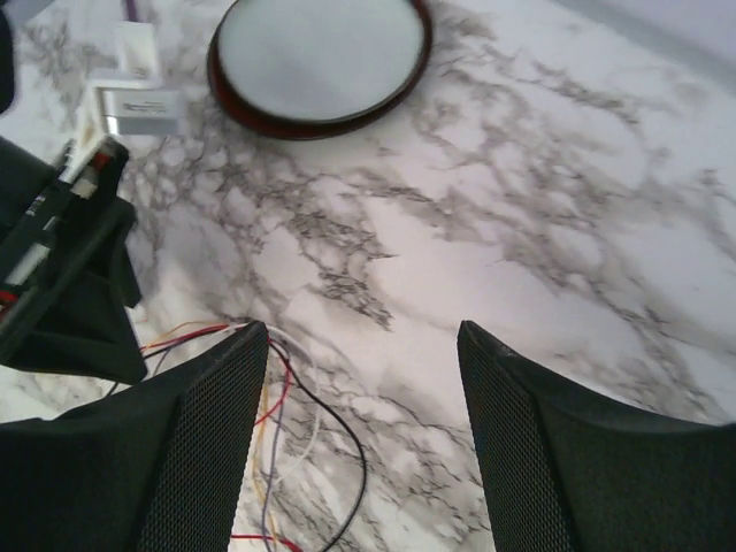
Where along the depth axis is the spot at [427, 20], counting from the camera? Answer in cm.
38.1 cm
Check if the spot at [569, 205] is closer to camera than the spot at [707, 349]. Yes or no?
No
What is the distance between the spot at [569, 205] and the spot at [427, 20], measured point to point? Answer in cm.
19.8 cm
Could you estimate how far the spot at [518, 289] is from the camera? Answer in cm.
32.2 cm
Tell me how far into the scene the spot at [519, 343] sits, measured from the camera. Answer in cm.
30.9 cm
How far from the camera would you say the spot at [159, 236] is? Answer in cm.
38.1 cm
Give me the depth of the spot at [396, 125]. Answer in cm.
38.3 cm
Give an estimate of the distance between the spot at [518, 289] and the spot at [396, 125]. Answer in cm.
17.2 cm
